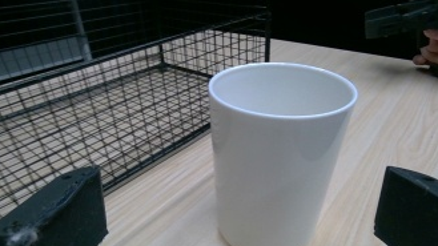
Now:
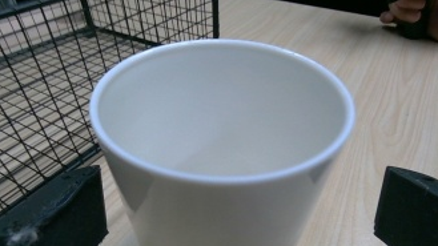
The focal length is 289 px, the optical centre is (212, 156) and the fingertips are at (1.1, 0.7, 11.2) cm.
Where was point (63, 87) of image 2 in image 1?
[137, 109]
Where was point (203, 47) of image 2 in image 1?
[253, 69]
